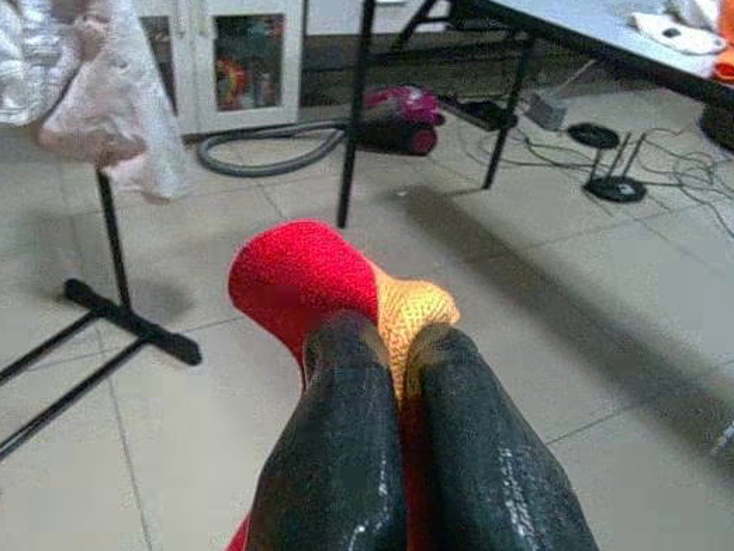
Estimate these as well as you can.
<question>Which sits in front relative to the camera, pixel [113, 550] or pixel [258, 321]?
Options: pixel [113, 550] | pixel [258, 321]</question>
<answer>pixel [258, 321]</answer>
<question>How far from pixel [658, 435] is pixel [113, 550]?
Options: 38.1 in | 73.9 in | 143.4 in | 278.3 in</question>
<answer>38.1 in</answer>
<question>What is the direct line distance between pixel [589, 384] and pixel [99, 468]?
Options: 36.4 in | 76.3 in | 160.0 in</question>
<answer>36.4 in</answer>
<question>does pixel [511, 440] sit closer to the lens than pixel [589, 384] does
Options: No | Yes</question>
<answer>Yes</answer>
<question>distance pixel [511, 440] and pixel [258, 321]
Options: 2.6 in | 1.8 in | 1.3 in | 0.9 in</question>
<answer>2.6 in</answer>
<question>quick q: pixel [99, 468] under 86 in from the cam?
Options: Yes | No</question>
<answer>Yes</answer>
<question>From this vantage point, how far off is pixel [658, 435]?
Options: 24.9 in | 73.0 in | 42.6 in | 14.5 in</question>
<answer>42.6 in</answer>
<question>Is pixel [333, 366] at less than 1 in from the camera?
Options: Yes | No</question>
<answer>No</answer>
